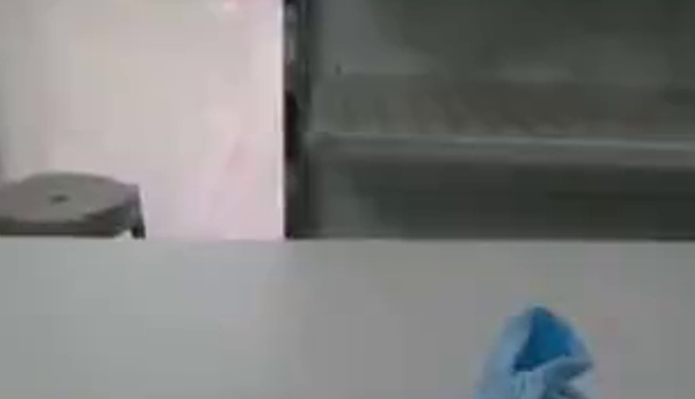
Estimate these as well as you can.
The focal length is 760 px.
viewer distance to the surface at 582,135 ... 117.8 cm
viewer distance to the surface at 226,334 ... 47.5 cm
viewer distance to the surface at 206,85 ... 170.4 cm
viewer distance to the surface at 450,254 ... 58.9 cm
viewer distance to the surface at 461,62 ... 148.7 cm
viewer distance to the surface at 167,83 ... 170.8 cm
